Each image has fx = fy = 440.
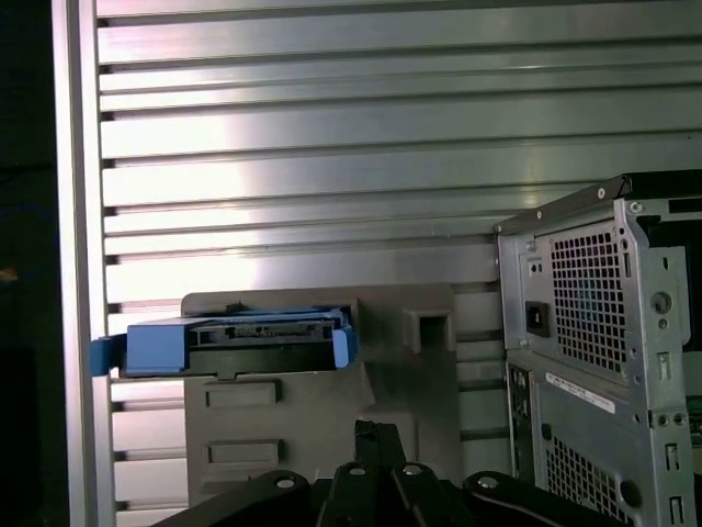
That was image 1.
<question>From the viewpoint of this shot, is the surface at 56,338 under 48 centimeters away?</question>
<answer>Nope.</answer>
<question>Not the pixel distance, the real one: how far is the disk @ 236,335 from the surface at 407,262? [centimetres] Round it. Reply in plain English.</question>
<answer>19 centimeters</answer>
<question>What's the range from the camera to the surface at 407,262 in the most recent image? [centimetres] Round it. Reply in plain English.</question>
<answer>Around 35 centimeters.</answer>
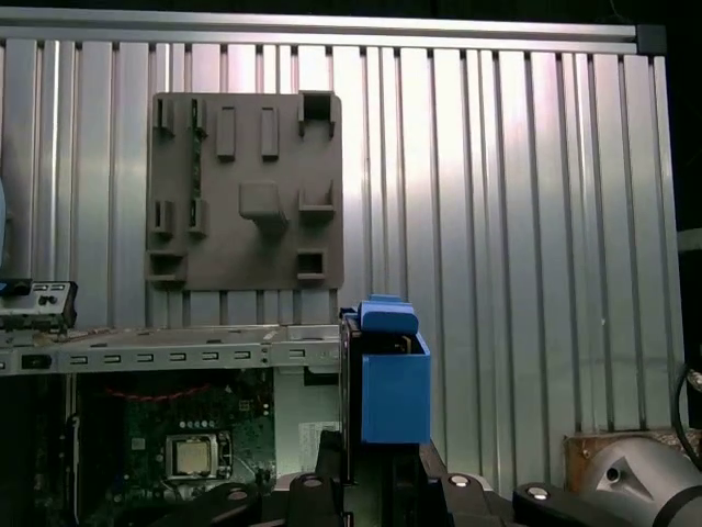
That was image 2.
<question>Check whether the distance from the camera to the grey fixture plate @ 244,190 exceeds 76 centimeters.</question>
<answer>Nope.</answer>
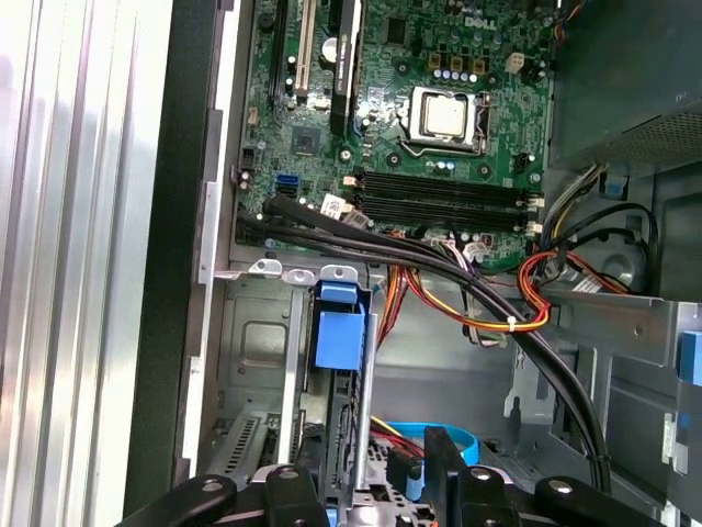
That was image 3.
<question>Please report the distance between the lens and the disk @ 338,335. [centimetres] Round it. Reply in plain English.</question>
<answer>20 centimeters from the camera.</answer>
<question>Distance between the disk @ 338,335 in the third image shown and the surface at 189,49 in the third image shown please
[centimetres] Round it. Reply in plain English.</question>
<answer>The distance is about 14 centimeters.</answer>
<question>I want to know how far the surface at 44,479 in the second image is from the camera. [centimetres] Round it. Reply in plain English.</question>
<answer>43 centimeters, roughly.</answer>
